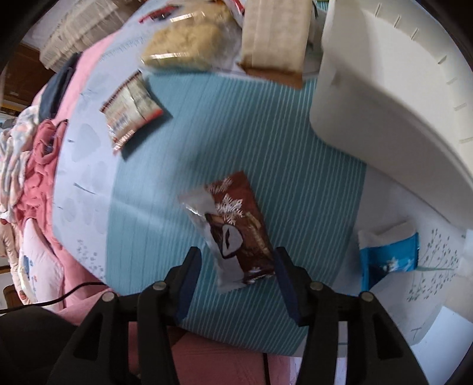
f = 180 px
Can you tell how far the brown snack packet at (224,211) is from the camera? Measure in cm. 13.0 cm
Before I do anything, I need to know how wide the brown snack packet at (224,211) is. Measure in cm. 4.5 cm
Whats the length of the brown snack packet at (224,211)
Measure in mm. 82 mm
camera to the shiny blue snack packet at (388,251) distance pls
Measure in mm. 94 mm
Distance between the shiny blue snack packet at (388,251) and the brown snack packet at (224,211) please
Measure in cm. 12.8 cm
